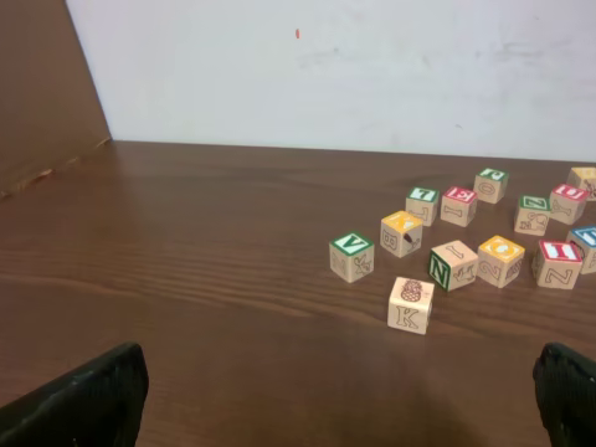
far object pixel <222, 158> vs pixel <133, 416>:
Pixel <222, 158>
farther from viewpoint the pale block at <411, 303> vs pixel <88, 109>:
Pixel <88, 109>
depth order pixel <543, 338> vs pixel <524, 116> - farther:
Pixel <524, 116>
depth to pixel <118, 303>:
370 mm
camera range to pixel <103, 174>:
613 mm
estimated 3D distance, pixel <543, 338> to the pale block at <411, 303>:
106 mm
pixel <524, 116> to pixel <133, 416> straight line:
587 mm
